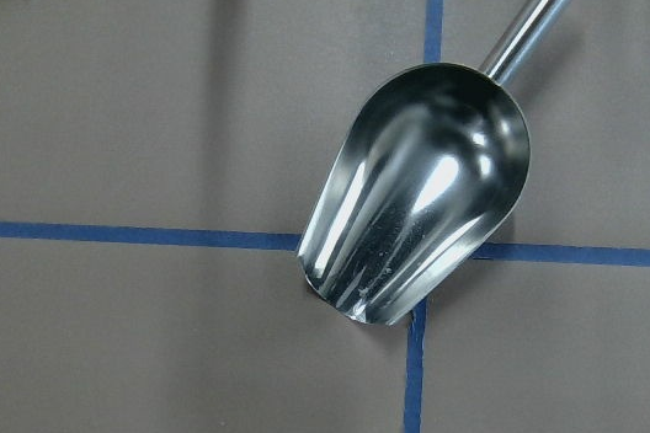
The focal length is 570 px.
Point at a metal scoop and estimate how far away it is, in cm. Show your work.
Pixel: (429, 172)
Endpoints: (363, 107), (522, 187)
Size in the image = sqrt((522 - 363)^2 + (187 - 107)^2) = 178 px
Real size ≈ 9.5 cm
Distance from the camera = focal length * real size / size in the image = 570 * 9.5 / 178 = 30.4 cm
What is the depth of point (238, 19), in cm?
35.7
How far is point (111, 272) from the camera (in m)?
0.354
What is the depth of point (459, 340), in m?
0.334
